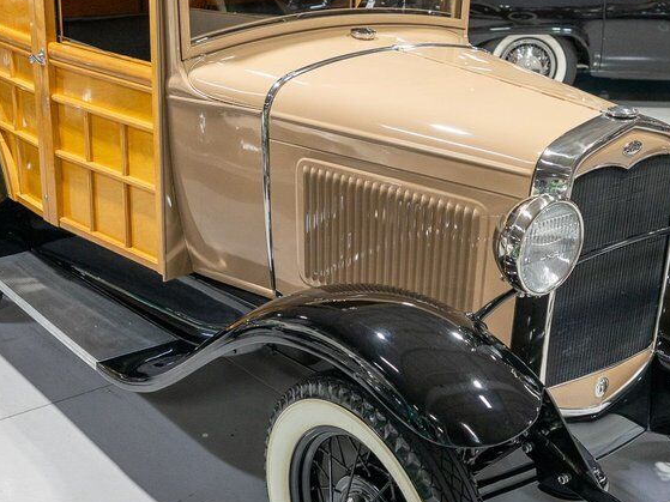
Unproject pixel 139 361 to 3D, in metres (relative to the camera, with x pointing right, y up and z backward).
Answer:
(-0.58, -0.33, -2.94)

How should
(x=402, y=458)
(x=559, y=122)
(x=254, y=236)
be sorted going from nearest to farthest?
(x=402, y=458) → (x=559, y=122) → (x=254, y=236)

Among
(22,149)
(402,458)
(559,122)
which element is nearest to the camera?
(402,458)

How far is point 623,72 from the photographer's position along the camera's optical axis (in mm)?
7399

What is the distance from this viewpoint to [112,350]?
3.02 m

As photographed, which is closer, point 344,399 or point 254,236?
point 344,399

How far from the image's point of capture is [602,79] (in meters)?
8.42

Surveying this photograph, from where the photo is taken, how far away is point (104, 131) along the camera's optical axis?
3.25 meters

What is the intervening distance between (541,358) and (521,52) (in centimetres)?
525

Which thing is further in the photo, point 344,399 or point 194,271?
point 194,271

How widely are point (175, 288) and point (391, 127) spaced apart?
1198 millimetres

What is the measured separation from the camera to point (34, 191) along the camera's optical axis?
12.0 feet

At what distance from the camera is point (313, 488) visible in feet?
8.31

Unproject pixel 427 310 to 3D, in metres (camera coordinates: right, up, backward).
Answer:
(0.21, -0.14, -2.27)

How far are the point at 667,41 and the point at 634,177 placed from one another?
513 cm

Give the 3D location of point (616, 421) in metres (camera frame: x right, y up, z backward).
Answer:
(0.78, -0.47, -2.75)

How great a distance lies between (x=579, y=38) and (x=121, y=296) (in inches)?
193

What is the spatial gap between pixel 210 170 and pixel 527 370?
1.25 metres

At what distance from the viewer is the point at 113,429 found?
3.36m

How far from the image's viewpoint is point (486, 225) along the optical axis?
2.44m

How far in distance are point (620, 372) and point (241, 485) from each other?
1.19m

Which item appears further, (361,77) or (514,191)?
(361,77)

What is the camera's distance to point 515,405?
206cm
